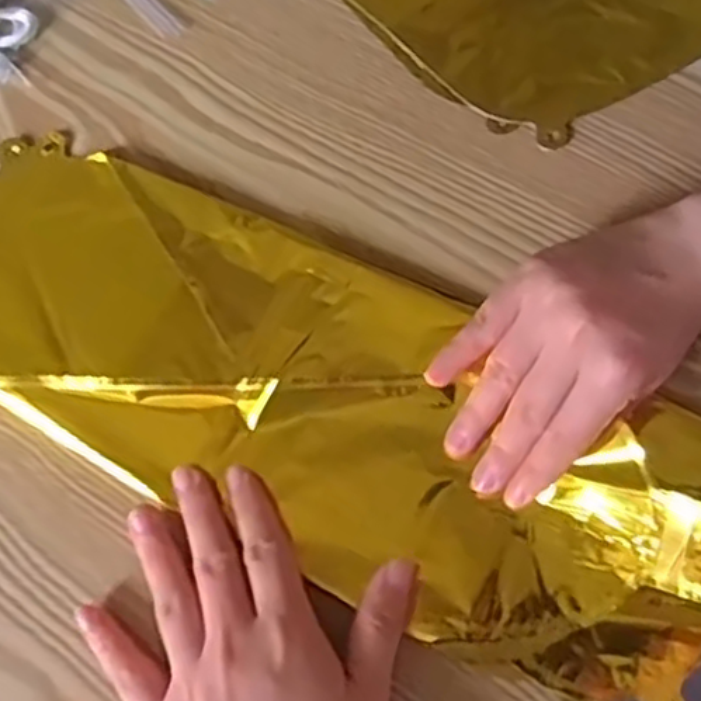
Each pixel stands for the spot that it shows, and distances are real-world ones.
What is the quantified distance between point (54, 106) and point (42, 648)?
0.260 m

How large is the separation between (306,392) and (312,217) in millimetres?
87

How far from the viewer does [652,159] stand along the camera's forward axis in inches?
16.29

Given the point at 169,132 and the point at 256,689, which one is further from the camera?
the point at 169,132

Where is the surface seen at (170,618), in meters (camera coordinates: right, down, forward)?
(-0.069, 0.104, 0.369)

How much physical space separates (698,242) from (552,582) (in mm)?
154

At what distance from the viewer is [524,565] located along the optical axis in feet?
1.208

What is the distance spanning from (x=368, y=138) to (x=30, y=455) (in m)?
0.215

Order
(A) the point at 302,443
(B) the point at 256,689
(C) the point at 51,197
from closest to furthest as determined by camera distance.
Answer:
1. (B) the point at 256,689
2. (A) the point at 302,443
3. (C) the point at 51,197

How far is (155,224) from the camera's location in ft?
1.404

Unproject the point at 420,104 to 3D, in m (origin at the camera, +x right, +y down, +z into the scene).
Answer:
(0.036, -0.127, 0.437)

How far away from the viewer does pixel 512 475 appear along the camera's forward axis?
0.369 meters

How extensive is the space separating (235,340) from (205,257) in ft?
0.144

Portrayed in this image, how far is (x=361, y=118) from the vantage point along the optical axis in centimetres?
43.9

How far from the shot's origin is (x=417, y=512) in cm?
38.3

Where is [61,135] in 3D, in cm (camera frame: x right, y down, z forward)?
(-14.7, -11.1, 45.5)

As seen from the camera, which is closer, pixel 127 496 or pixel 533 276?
pixel 533 276

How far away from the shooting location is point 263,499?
1.250ft

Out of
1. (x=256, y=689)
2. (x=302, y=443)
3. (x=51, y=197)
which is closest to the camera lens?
(x=256, y=689)

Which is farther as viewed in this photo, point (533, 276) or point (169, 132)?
point (169, 132)

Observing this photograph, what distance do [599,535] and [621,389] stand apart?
0.214 ft

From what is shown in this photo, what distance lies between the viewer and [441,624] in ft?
1.205

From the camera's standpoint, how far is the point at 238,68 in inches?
17.92
